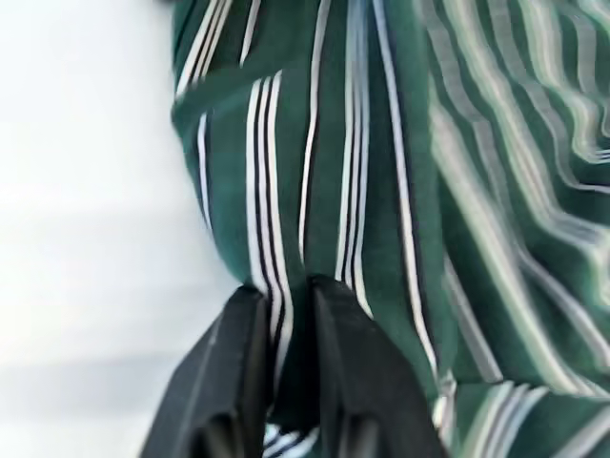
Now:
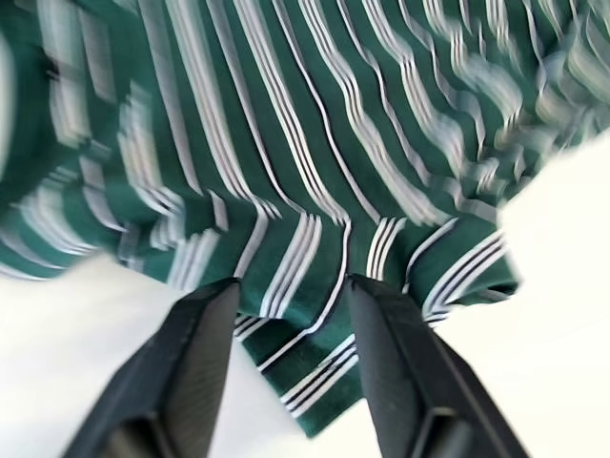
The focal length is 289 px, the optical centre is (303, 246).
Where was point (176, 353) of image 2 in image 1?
on the gripper
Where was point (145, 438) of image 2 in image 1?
on the gripper
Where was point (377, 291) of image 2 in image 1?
on the gripper
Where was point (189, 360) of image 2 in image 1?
on the gripper
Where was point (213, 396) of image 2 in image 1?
on the gripper
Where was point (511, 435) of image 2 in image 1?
on the gripper
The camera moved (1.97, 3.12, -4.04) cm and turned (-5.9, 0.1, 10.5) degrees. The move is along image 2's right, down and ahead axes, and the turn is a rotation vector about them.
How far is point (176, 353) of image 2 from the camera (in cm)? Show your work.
Match in image 1: it moves with the camera, so can't triangulate
Depth by eye ≈ 6.1 cm
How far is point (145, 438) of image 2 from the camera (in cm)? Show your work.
Match in image 1: it moves with the camera, so can't triangulate
Depth by eye ≈ 5.5 cm
